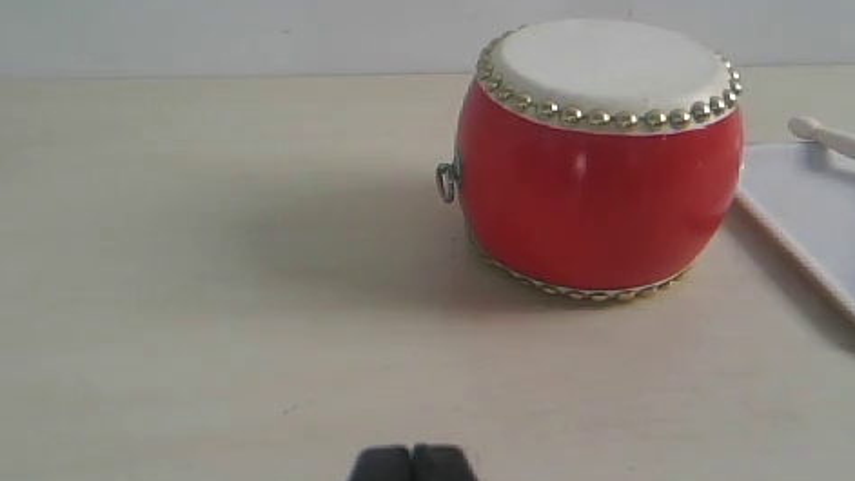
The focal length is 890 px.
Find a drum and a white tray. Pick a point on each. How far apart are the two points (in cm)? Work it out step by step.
Drum: pixel (592, 173), depth ≈ 38.7 cm
White tray: pixel (850, 222), depth ≈ 49.8 cm
Offset in the image plane ≈ 16.6 cm
Depth offset = 49.8 - 38.7 = 11.1 cm
Distance = sqrt(offset in the image plane^2 + depth offset^2) = sqrt(16.6^2 + 11.1^2) = 20.0 cm
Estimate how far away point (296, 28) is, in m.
0.65
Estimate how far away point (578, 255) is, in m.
0.41
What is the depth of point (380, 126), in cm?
59.6
